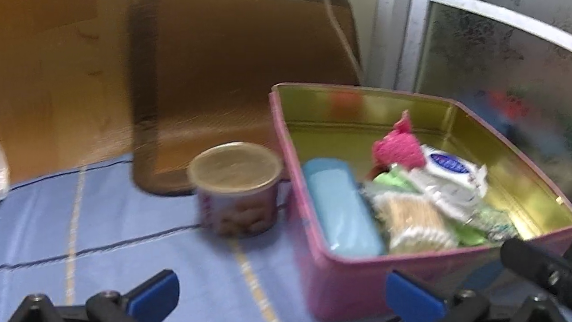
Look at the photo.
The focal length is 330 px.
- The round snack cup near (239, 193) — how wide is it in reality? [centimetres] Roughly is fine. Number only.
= 7
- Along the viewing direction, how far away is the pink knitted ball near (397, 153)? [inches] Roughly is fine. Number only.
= 14
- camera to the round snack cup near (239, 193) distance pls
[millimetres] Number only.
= 266
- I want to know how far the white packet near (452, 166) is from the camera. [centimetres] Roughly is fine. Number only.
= 40
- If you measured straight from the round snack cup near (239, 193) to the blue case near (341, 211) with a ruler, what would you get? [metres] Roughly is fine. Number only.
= 0.09
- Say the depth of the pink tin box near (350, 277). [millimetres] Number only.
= 196
